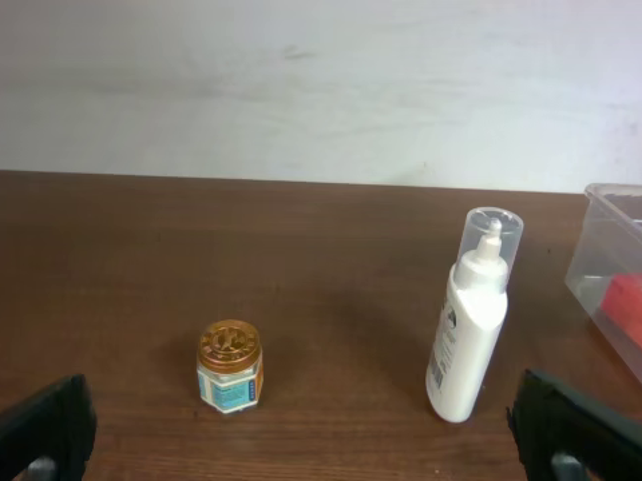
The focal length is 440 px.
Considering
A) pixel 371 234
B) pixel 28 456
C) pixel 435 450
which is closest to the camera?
pixel 28 456

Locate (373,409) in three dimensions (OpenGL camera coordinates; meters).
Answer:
(0.036, -0.115, -0.296)

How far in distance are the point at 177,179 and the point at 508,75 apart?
0.473m

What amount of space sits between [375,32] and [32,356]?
0.499 metres

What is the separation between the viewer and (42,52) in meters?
0.556

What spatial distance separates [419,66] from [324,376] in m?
0.419

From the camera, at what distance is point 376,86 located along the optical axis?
571 millimetres

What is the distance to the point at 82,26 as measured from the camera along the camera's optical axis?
1.772 ft

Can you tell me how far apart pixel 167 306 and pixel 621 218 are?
0.383 m

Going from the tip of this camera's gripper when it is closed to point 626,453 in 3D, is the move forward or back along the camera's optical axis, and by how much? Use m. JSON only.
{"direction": "back", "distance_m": 0.028}

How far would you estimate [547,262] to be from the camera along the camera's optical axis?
473 millimetres

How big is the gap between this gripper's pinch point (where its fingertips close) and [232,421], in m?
0.213

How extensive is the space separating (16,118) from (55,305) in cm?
37.8

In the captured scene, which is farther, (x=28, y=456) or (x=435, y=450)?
(x=435, y=450)

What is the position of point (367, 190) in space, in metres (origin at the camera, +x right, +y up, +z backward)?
(0.065, 0.071, -0.622)

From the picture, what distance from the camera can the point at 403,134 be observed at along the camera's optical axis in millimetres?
604

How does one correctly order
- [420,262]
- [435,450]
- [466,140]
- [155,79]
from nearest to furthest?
[435,450]
[420,262]
[155,79]
[466,140]

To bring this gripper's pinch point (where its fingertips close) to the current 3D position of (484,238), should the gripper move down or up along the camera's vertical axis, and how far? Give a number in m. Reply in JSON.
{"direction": "up", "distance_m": 0.035}

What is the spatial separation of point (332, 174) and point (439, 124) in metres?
0.162

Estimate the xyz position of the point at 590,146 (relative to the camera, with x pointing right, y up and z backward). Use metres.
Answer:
(0.373, 0.131, -0.608)

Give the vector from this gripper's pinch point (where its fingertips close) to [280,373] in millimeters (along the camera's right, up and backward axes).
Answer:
(-27, -65, -226)

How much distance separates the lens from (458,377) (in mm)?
264

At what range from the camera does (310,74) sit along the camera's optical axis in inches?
22.22

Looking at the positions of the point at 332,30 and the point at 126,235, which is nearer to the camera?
the point at 126,235

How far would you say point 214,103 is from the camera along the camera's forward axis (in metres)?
0.585

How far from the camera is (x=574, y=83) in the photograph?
56.5cm

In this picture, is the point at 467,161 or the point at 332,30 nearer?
the point at 332,30
